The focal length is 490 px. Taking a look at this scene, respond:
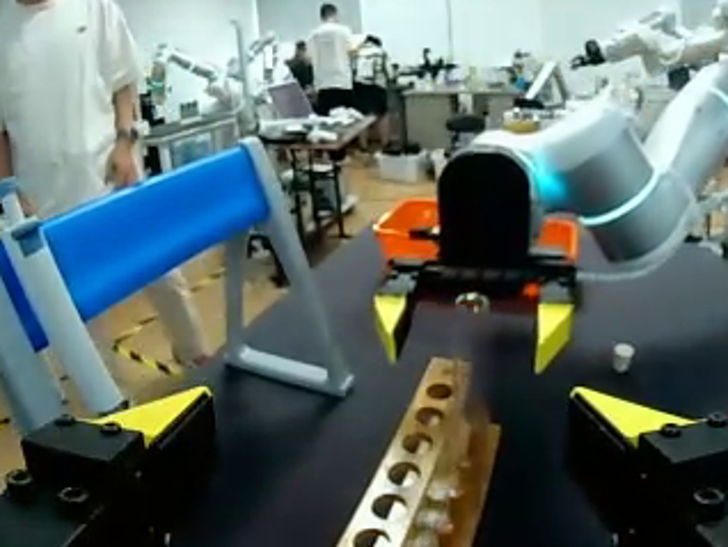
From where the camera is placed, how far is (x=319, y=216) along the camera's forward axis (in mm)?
3068

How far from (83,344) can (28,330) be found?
0.134ft

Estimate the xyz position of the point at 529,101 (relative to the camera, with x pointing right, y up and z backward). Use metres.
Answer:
(0.835, 0.852, -2.236)

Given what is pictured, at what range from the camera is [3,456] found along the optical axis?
1.333 metres

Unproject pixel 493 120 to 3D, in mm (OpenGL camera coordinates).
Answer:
(1096, 1288, -3875)

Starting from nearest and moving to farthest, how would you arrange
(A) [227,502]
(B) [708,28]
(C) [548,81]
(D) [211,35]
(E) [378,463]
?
(A) [227,502]
(E) [378,463]
(B) [708,28]
(C) [548,81]
(D) [211,35]

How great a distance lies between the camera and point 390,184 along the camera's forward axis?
4.058 metres

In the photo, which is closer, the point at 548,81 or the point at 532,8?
the point at 548,81

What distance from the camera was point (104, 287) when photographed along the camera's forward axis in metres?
0.294

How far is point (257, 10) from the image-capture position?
18.873 feet

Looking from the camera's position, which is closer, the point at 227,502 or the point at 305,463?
the point at 227,502

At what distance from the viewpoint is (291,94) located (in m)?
2.423

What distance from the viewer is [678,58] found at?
140.0 centimetres

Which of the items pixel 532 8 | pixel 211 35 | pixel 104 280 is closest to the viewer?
pixel 104 280

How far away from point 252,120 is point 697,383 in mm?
2921

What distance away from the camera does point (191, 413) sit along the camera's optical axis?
0.104 metres

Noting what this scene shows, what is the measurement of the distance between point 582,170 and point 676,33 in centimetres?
256.4

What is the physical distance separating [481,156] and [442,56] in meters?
5.413

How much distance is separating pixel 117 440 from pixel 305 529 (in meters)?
0.336

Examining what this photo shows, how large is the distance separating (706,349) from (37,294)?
0.657 m

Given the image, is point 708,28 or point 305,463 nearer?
point 305,463

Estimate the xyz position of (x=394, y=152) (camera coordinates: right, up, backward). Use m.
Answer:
(0.265, 1.044, -4.106)

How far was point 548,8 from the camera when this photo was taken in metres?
4.362
